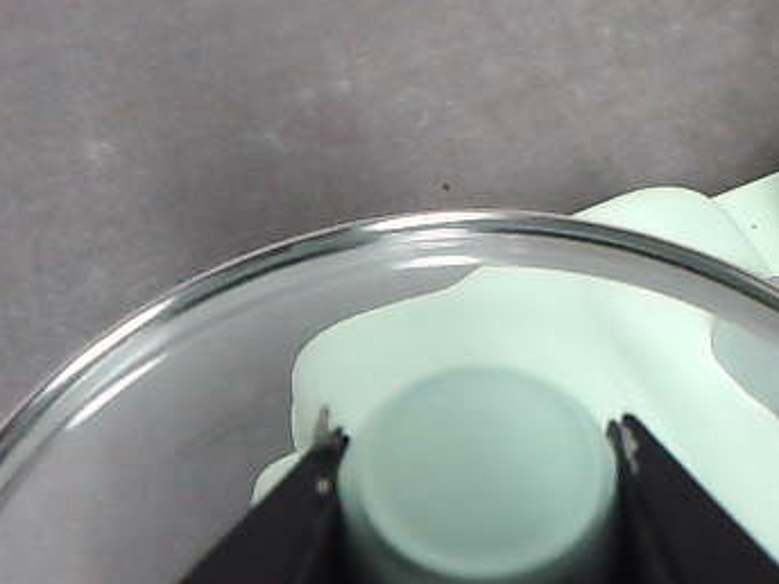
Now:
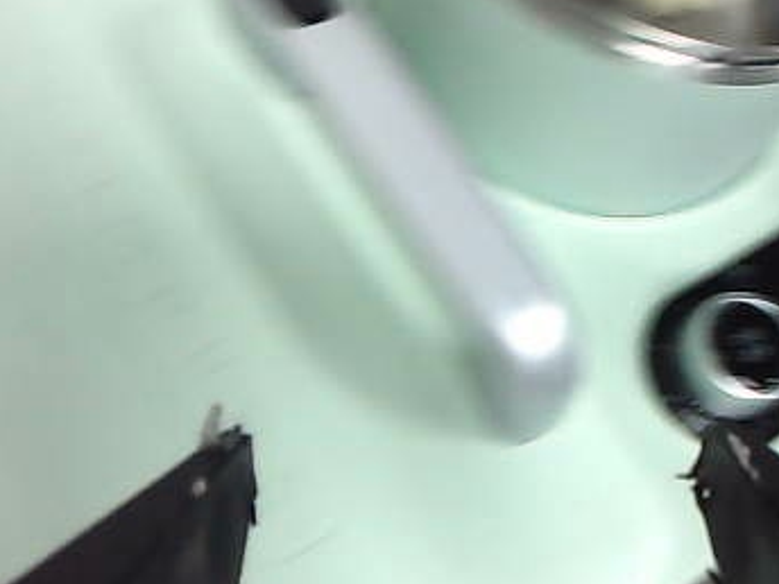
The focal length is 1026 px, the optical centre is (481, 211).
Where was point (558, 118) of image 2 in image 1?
out of view
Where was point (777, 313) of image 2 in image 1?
out of view
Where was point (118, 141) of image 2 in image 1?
hidden
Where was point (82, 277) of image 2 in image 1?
hidden
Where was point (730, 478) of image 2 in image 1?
on the gripper
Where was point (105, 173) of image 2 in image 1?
hidden
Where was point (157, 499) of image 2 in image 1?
on the gripper
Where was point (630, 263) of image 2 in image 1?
out of view
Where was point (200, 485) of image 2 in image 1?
on the gripper
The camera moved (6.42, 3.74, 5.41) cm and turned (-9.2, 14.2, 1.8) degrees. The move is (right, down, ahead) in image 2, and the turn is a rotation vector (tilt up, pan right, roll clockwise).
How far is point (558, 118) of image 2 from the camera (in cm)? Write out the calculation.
Match in image 1: out of view, so can't triangulate
Depth ≈ 28.1 cm
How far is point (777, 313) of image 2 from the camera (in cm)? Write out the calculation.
Match in image 1: out of view, so can't triangulate
Depth ≈ 29.9 cm
